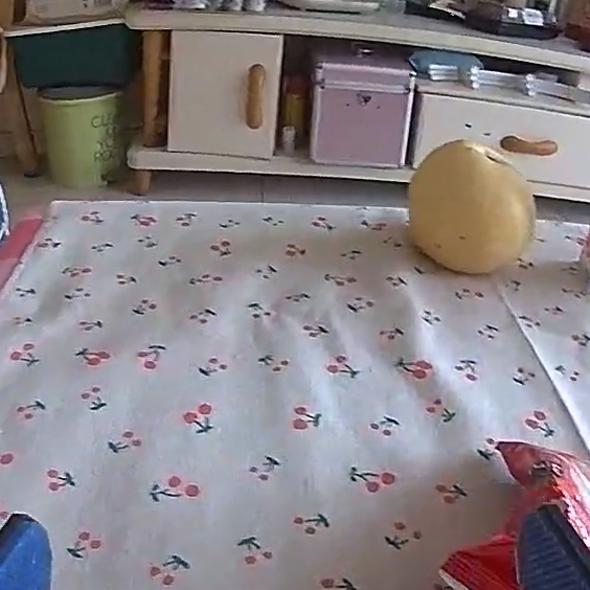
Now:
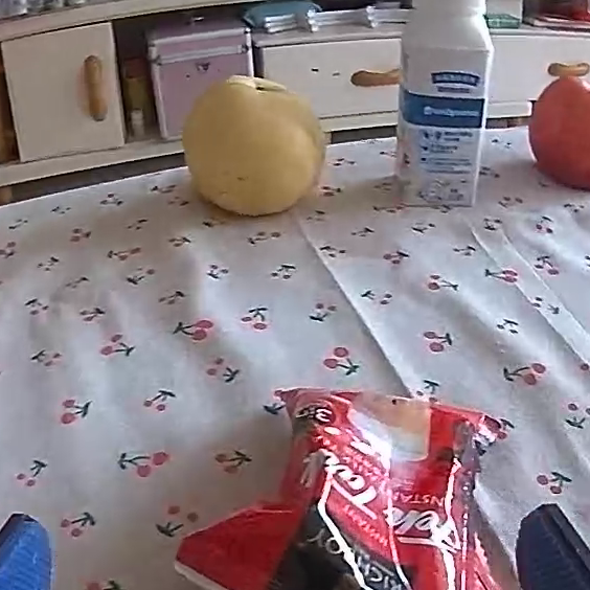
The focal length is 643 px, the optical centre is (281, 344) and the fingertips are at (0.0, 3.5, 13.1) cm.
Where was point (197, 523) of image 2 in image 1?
[424, 541]
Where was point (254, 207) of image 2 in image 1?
[463, 265]
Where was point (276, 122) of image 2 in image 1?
[502, 194]
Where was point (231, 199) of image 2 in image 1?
[446, 253]
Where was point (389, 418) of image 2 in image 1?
out of view
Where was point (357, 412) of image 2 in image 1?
[574, 471]
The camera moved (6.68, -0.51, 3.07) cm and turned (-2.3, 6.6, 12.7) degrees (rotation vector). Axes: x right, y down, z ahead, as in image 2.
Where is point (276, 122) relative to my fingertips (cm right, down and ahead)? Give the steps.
Match in image 1: (502, 194)
Lens distortion: too large to triangulate
Depth ≈ 32.8 cm
Right of the camera ≈ -0.2 cm
Down from the camera ≈ -11.8 cm
Offset = (right, down, depth) − fingertips = (-0.2, -11.8, 32.8) − (0.0, 3.5, 13.1) = (-0.2, -15.3, 19.7) cm
Between the fingers? no
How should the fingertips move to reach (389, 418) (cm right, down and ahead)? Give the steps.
Match in image 1: out of view, so can't triangulate
Depth ≈ 20.5 cm
Right of the camera = (x − centre x) × depth / focal length = (389 − 281) × 20.5 / 643 = 3.4 cm
Down from the camera = (y − centre y) × depth / focal length = (418 − 344) × 20.5 / 643 = 2.4 cm
Offset = (right, down, depth) − fingertips = (3.4, 2.4, 20.5) − (0.0, 3.5, 13.1) = (3.4, -1.1, 7.4) cm
Between the fingers? no
